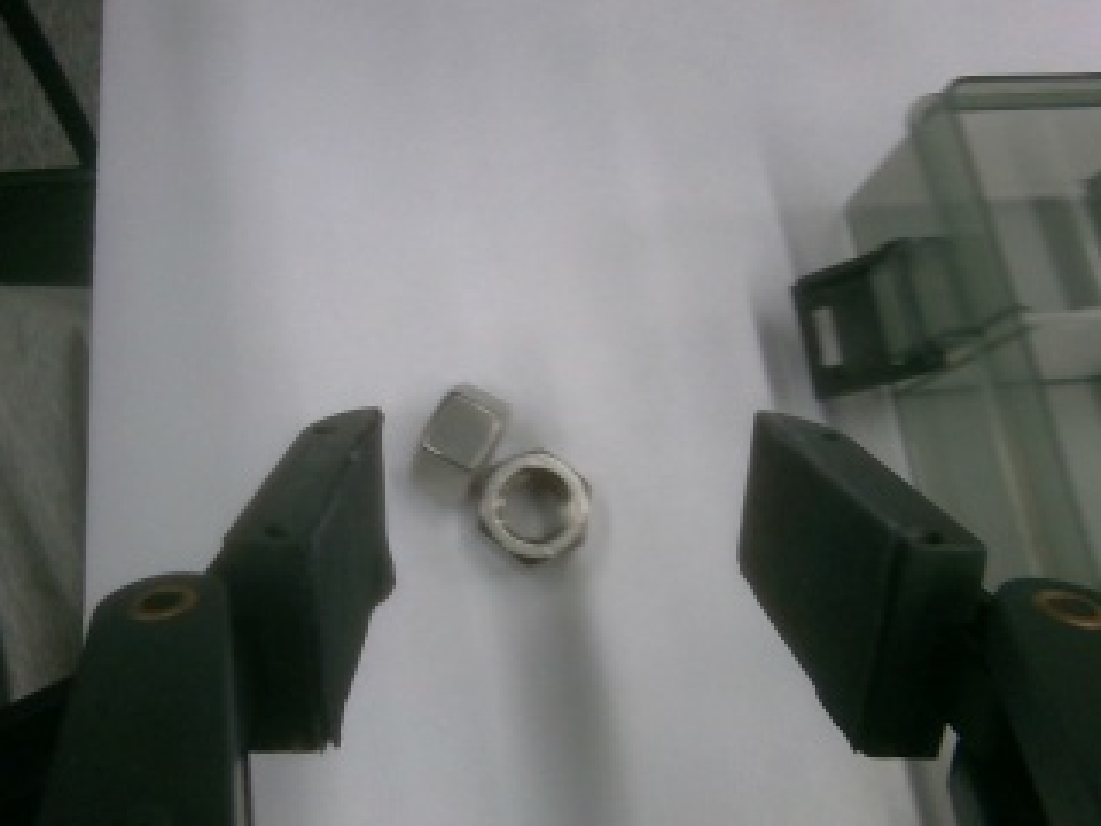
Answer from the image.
To grasp the metal hex nut @ (538, 476), the gripper must open about 0.8 in.
The camera depth at the metal hex nut @ (538, 476) is 5.8 in.
